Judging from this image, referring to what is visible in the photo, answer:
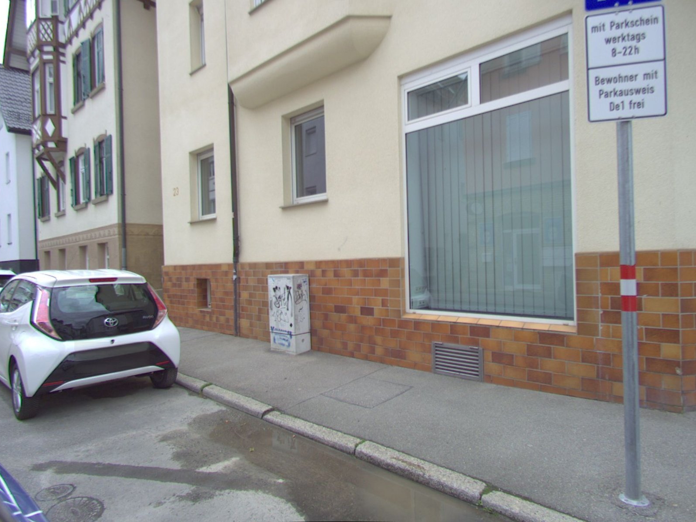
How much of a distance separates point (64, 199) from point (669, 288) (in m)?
18.0

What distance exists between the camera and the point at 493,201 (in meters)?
5.05

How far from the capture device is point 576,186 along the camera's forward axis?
4.18 meters

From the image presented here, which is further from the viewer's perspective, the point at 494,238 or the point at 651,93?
the point at 494,238

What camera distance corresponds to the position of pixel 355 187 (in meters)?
5.87

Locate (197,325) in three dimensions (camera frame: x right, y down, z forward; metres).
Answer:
(-3.07, 1.27, 8.83)

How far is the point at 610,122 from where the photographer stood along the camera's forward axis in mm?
3836

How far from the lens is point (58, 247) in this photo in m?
16.1

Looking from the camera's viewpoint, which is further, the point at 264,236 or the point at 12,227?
the point at 12,227

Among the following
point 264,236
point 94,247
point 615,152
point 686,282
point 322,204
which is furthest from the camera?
point 94,247

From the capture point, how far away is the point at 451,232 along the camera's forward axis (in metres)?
5.44

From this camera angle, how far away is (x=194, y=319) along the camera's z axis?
877cm

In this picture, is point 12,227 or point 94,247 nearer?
point 94,247

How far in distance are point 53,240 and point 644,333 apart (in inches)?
745

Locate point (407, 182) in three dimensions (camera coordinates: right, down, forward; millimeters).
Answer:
(731, -940, 5339)

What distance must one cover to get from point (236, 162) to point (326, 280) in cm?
305

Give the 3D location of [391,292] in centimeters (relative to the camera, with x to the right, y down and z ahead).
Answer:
(54, 38, 546)

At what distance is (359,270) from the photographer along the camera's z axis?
19.1ft

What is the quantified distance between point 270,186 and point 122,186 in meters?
7.01

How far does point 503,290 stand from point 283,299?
307 centimetres

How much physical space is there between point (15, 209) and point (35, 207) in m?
0.85

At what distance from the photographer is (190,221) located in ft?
29.7

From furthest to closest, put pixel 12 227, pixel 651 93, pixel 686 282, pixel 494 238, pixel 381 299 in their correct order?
pixel 12 227, pixel 381 299, pixel 494 238, pixel 686 282, pixel 651 93
